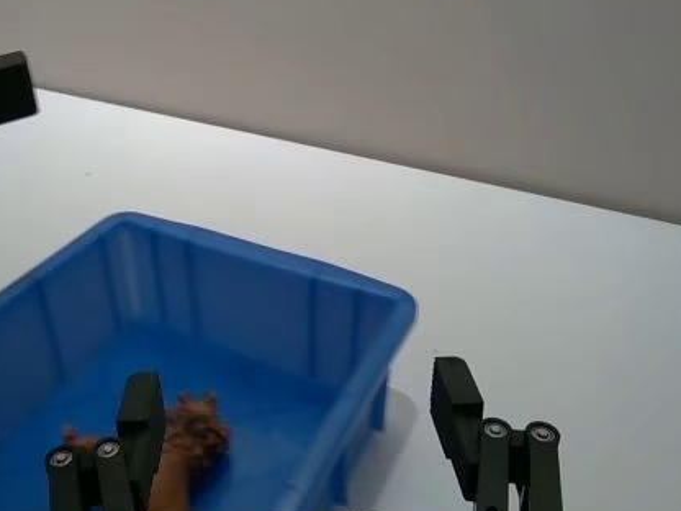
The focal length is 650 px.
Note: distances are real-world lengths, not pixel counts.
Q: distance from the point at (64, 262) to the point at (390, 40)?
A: Approx. 32.8 centimeters
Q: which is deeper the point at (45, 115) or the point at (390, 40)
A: The point at (45, 115)
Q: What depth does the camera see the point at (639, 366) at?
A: Approx. 38.0 centimeters
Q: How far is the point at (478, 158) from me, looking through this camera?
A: Approx. 54.9 centimeters
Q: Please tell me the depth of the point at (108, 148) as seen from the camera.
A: Approx. 58.0 centimeters
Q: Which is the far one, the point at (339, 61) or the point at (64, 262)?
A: The point at (339, 61)
